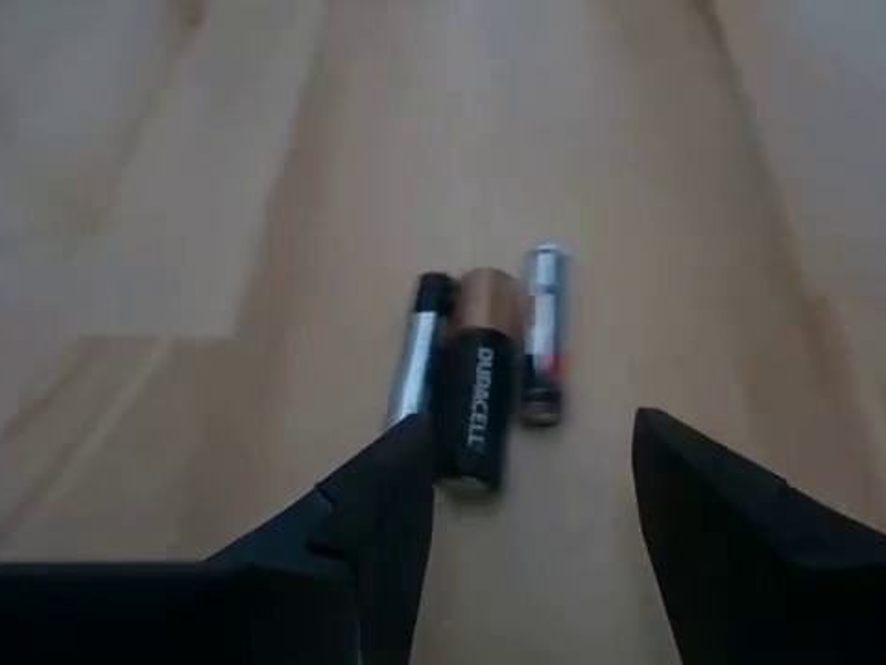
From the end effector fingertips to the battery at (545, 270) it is 4.8 cm.
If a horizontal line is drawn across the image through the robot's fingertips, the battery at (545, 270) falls above it.
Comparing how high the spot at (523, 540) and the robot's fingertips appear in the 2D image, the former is lower.
